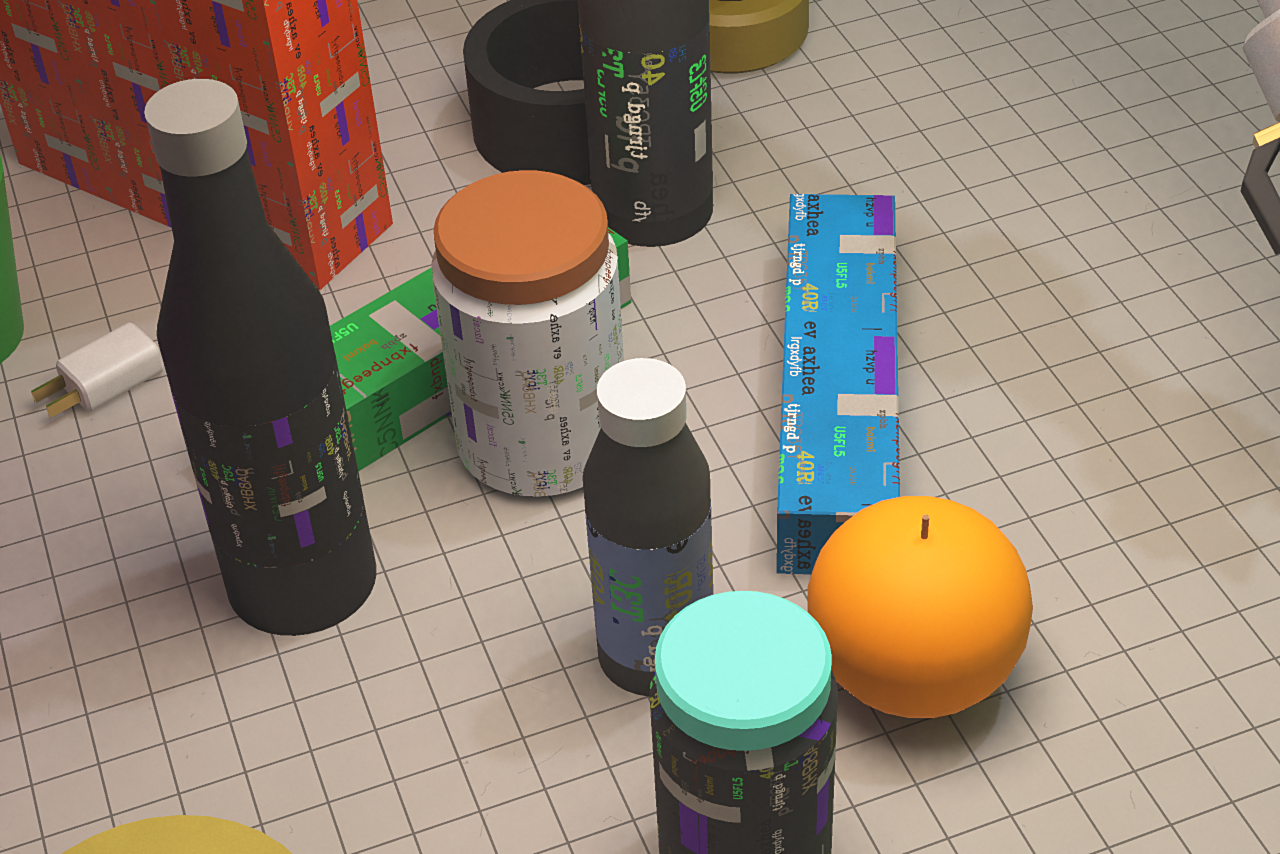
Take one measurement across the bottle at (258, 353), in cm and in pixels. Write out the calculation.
Real size ≈ 5.8 cm
Endpoints: (168, 378), (330, 334)
Size in the image = √((330 − 168)² + (378 − 334)²) = 168 px
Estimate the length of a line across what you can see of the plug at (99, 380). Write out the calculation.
Real size ≈ 2.6 cm
Endpoints: (81, 348), (110, 400)
Size in the image = √((110 − 81)² + (400 − 348)²) = 60 px
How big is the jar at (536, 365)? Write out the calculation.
Real size ≈ 13.3 cm
Endpoints: (512, 171), (553, 494)
Size in the image = √((553 − 512)² + (494 − 171)²) = 326 px
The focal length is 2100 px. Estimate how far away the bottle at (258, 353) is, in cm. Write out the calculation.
Distance from the camera = focal length × real size / size in the image = 2100 × 5.8 / 168 = 72.5 cm
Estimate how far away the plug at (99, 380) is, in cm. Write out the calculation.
Distance from the camera = focal length × real size / size in the image = 2100 × 2.6 / 60 = 91.0 cm
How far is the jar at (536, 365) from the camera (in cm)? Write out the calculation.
Distance from the camera = focal length × real size / size in the image = 2100 × 13.3 / 326 = 85.7 cm
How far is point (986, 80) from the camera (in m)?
1.06
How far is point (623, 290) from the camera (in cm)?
94.1
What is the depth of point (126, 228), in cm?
100.4
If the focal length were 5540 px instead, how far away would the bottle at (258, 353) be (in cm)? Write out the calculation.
Distance from the camera = focal length × real size / size in the image = 5540 × 5.8 / 168 = 191.3 cm
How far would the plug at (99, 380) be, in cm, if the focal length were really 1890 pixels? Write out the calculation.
Distance from the camera = focal length × real size / size in the image = 1890 × 2.6 / 60 = 81.9 cm
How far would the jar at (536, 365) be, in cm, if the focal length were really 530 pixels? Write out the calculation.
Distance from the camera = focal length × real size / size in the image = 530 × 13.3 / 326 = 21.6 cm
